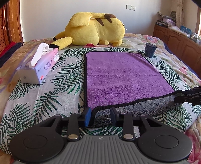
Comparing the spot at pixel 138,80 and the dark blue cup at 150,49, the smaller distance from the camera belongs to the spot at pixel 138,80.
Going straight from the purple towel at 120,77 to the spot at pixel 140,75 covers seven centimetres.
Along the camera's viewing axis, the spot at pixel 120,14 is one hundred sixteen centimetres out.
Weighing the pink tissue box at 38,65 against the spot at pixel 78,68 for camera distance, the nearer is the pink tissue box at 38,65.
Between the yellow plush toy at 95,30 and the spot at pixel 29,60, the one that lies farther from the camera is the yellow plush toy at 95,30.
